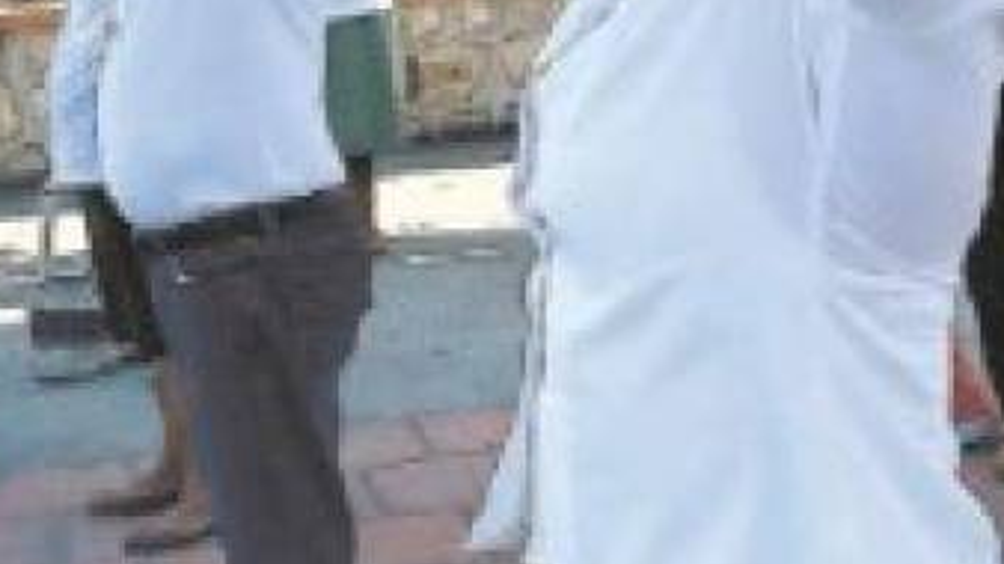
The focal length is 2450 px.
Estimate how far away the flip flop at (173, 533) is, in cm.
526.6
